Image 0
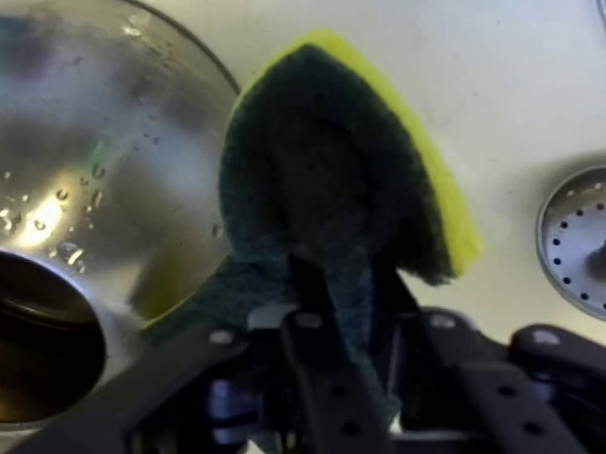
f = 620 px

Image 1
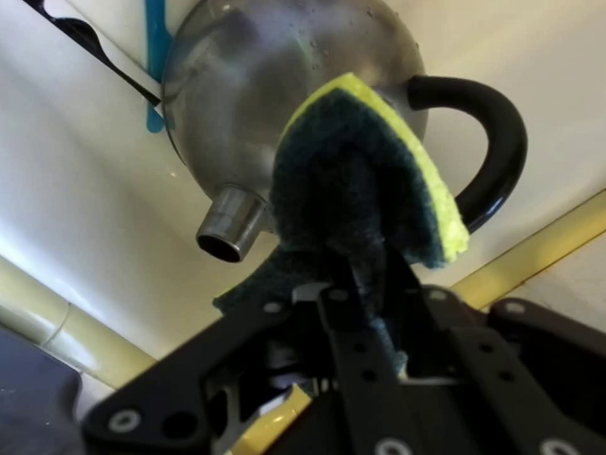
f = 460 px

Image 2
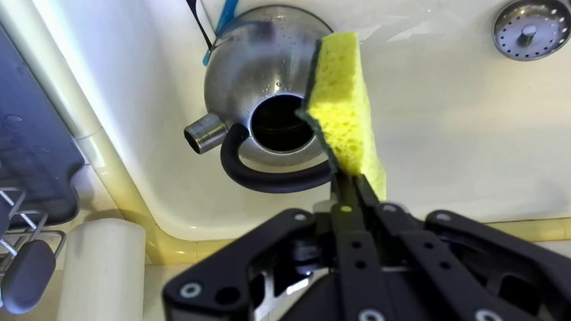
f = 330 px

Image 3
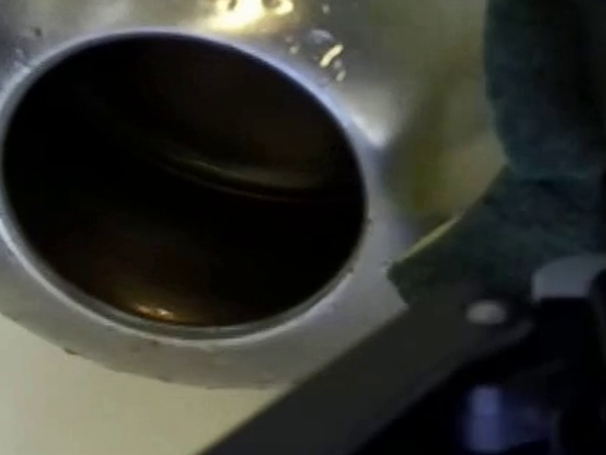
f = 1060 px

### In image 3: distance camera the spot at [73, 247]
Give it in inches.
Maybe 9.3 in.

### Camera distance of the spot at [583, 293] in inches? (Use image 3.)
Maybe 5.1 in.

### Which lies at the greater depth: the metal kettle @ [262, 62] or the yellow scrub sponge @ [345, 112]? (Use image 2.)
That would be the metal kettle.

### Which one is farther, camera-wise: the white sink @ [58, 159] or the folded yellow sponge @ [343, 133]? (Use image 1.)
Farther: the white sink

